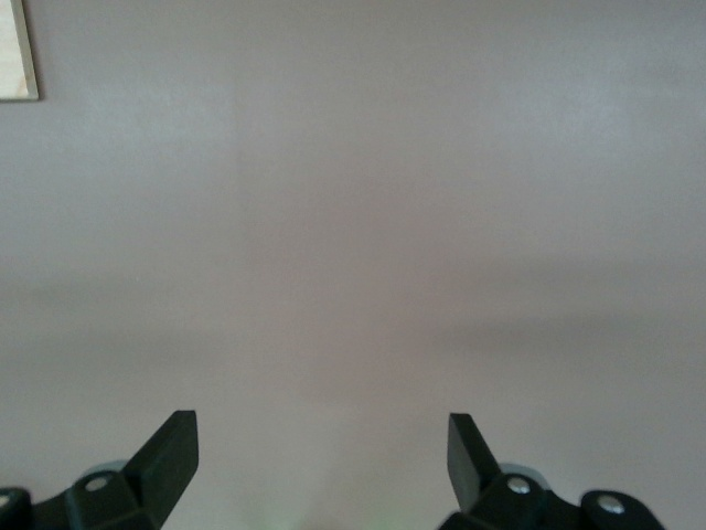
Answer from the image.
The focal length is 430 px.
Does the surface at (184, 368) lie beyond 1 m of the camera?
No.

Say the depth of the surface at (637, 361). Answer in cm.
57 cm.

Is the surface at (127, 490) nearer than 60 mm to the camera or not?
No.

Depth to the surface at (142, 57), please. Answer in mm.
489 mm.

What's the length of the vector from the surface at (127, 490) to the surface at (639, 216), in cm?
60 cm.

